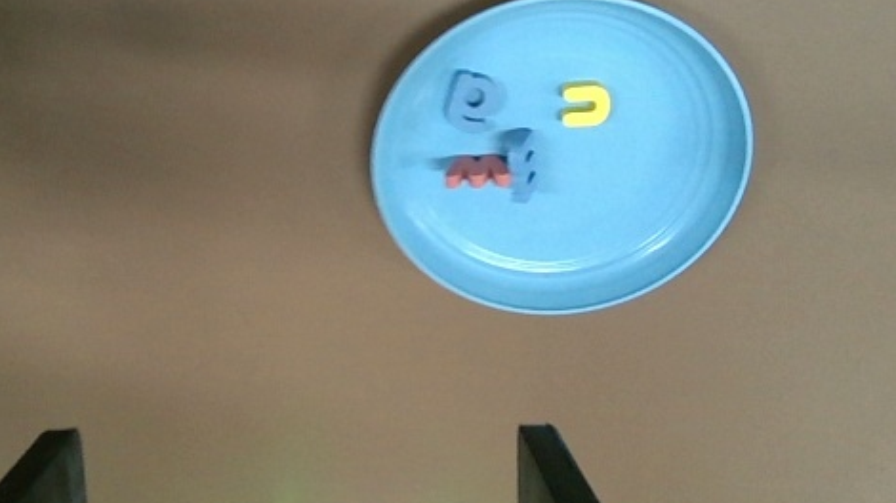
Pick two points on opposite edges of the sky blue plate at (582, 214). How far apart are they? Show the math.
Actual size ≈ 19.7 cm
Opposite edges: (372, 153), (752, 153)
Size in the image = 752 - 372 = 380 px
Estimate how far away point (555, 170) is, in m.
0.42
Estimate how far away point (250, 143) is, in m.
0.44
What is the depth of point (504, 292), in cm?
44.7
